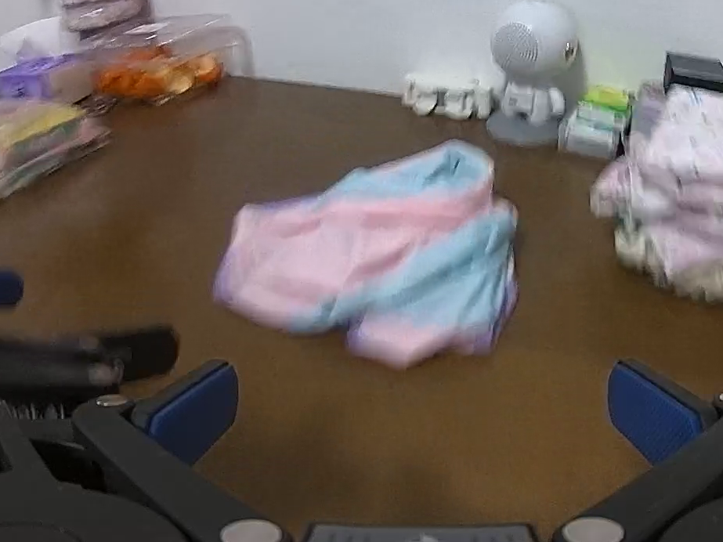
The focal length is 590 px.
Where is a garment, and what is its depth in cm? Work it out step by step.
Pixel: (401, 255)
Edges: (242, 313), (514, 232)
Size in pixels = sqrt((514 - 242)**2 + (313 - 232)**2) = 284 px
True size ~ 17.8 cm
Depth = focal length * true size / size in pixels = 590 * 17.8 / 284 = 37.0 cm
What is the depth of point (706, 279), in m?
0.328
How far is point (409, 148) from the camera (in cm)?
54.3
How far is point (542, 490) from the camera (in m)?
0.241
